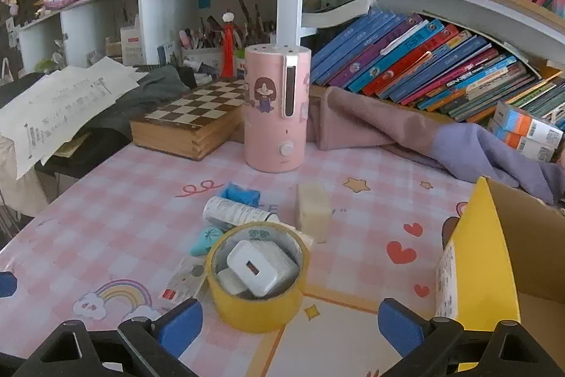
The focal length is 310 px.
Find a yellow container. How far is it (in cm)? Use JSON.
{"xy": [247, 315], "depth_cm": 23.1}
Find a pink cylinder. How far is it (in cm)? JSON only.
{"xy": [277, 85], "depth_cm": 33.6}
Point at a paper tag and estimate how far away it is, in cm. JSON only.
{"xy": [446, 271], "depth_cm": 26.5}
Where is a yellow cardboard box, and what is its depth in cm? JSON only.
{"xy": [533, 266], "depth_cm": 24.7}
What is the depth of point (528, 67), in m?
0.406
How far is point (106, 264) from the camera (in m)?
0.285
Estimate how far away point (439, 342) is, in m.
0.074
